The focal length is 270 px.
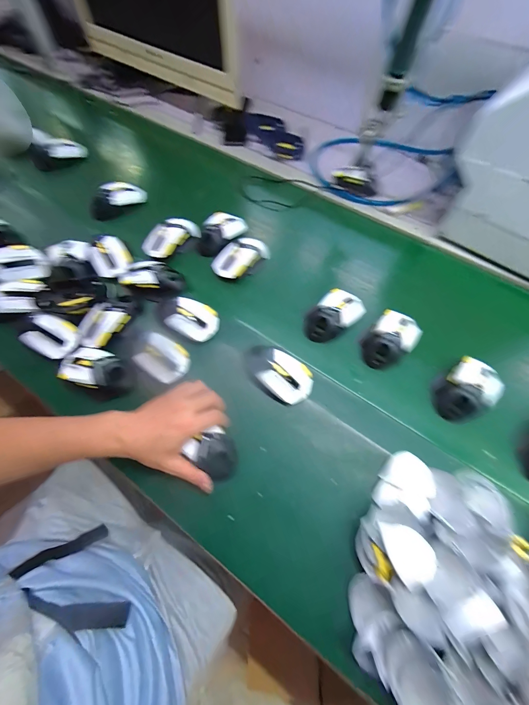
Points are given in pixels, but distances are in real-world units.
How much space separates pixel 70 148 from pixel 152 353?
70.0cm

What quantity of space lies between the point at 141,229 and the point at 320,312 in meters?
0.521

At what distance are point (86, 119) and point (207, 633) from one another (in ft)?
4.295

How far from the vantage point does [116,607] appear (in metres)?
0.347

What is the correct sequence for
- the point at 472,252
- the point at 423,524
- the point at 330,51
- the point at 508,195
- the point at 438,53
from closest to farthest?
the point at 423,524 → the point at 438,53 → the point at 508,195 → the point at 472,252 → the point at 330,51

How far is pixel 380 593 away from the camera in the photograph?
1.033ft

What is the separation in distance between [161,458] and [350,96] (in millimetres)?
1420

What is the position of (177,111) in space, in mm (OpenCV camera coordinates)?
(-286, -796, 900)

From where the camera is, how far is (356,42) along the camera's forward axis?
0.900 meters

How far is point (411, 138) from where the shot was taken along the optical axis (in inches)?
23.30

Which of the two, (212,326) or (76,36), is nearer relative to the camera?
(212,326)

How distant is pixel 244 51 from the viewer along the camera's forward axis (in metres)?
0.788

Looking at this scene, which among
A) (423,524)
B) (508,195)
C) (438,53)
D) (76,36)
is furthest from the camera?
(76,36)

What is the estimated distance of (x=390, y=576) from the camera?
1.050 feet

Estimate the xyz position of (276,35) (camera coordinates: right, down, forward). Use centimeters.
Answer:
(3.4, -91.6, 78.8)

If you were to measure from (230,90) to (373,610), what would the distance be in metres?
1.051

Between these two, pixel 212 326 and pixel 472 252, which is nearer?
pixel 212 326

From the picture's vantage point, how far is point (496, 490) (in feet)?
1.244

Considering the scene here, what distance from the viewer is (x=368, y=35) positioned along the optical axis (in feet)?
2.898

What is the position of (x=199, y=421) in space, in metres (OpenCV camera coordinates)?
(-0.090, 0.095, 0.379)

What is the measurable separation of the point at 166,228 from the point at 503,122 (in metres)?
0.584

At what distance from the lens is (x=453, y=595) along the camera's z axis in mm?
301
